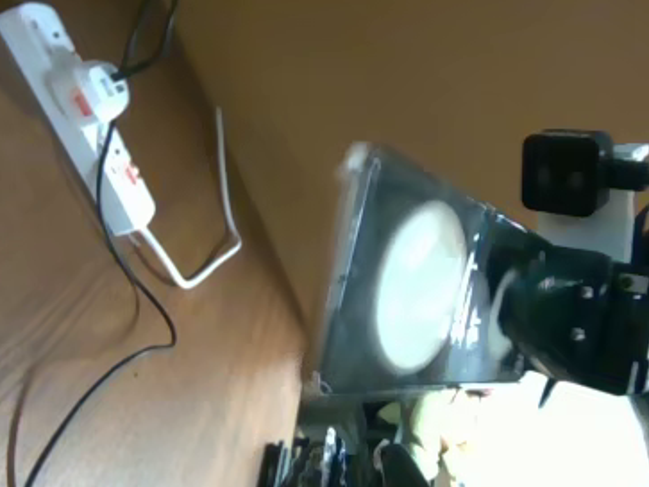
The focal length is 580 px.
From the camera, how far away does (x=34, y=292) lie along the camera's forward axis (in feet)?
1.451

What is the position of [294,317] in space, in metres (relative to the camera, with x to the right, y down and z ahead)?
(-0.051, 0.130, 1.018)

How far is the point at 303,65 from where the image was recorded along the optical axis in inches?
34.82

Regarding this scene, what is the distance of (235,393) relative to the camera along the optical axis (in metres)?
0.709

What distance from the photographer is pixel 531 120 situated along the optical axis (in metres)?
0.854

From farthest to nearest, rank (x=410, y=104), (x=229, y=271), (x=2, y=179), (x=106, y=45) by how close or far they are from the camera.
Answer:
1. (x=410, y=104)
2. (x=229, y=271)
3. (x=106, y=45)
4. (x=2, y=179)

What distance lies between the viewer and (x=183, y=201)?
72.8 centimetres

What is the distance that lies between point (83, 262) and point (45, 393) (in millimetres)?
126

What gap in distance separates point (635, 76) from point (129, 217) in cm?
70.8

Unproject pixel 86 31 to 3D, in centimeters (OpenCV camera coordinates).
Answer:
(-24.9, -22.3, 63.7)

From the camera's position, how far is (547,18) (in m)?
0.799

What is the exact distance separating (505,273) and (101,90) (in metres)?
0.395

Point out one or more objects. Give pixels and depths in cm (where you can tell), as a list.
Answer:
- socket (83, 95): 49.8 cm
- thick white cord (224, 194)

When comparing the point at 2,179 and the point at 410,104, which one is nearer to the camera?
the point at 2,179

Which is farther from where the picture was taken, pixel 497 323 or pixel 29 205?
pixel 29 205

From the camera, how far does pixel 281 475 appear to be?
715mm

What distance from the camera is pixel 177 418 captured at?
572mm

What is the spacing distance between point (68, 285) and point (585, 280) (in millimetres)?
392
